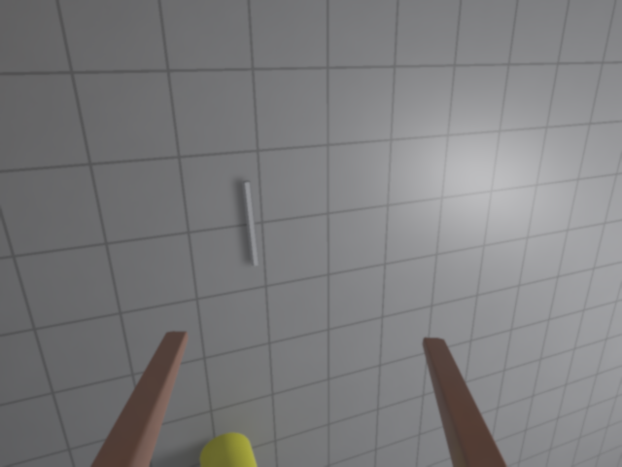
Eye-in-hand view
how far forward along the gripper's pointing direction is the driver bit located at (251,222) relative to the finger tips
Something like 5.4 inches.
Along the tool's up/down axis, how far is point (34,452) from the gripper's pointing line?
Jog 6.6 inches down.
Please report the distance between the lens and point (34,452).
11.5 inches or so.
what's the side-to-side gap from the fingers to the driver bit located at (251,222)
My estimate is 1.5 inches left.
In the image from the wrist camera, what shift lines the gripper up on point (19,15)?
5.6 inches left and 3.7 inches up, then it's aligned.
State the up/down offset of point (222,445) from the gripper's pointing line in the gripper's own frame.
Move 7.9 inches down.
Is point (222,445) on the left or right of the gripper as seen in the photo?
Left, as far as I can tell.
